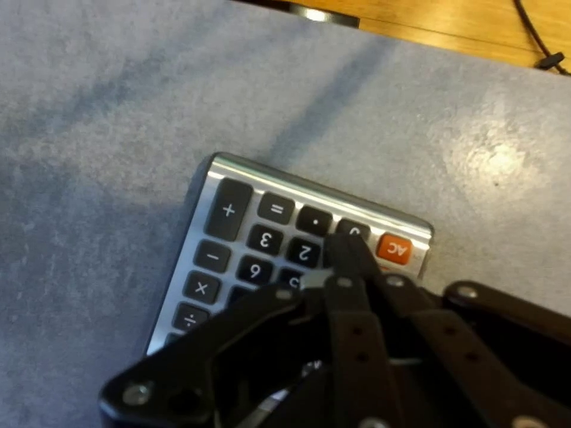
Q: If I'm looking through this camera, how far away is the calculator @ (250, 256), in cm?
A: The calculator @ (250, 256) has a depth from the camera of 19 centimetres.
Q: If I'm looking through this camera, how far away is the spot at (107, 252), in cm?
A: The spot at (107, 252) has a depth from the camera of 20 centimetres.
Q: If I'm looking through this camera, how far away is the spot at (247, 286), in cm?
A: The spot at (247, 286) has a depth from the camera of 19 centimetres.
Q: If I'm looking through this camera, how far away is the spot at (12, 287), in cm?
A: The spot at (12, 287) has a depth from the camera of 20 centimetres.
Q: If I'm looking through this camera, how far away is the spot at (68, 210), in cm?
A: The spot at (68, 210) has a depth from the camera of 20 centimetres.
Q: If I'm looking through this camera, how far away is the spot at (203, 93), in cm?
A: The spot at (203, 93) has a depth from the camera of 20 centimetres.
